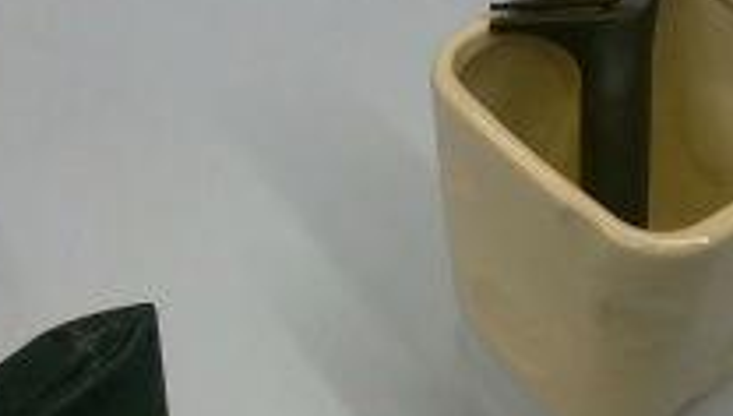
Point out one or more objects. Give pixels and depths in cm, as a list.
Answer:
- cup (636, 269): 14.3 cm

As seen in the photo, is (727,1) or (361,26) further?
(361,26)

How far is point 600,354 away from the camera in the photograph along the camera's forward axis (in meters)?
0.17

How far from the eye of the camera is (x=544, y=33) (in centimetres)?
18.6

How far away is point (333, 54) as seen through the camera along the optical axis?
1.176 ft

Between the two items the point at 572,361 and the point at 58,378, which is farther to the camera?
the point at 572,361

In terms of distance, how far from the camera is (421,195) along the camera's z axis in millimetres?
298

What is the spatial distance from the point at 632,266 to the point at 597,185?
63 mm

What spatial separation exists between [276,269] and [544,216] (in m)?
0.15

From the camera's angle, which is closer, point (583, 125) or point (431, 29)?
point (583, 125)

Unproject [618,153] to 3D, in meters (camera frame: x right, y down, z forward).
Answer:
(0.066, -0.014, 0.196)

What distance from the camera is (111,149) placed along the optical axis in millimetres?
340

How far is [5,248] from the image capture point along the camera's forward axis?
12.35 inches

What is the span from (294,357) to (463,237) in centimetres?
8.7

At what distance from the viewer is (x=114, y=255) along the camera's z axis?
0.30 metres

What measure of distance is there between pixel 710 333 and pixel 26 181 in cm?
27.6

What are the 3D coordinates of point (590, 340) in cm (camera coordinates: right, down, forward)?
(5.2, 3.0, 17.0)

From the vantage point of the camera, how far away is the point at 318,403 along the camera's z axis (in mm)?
249
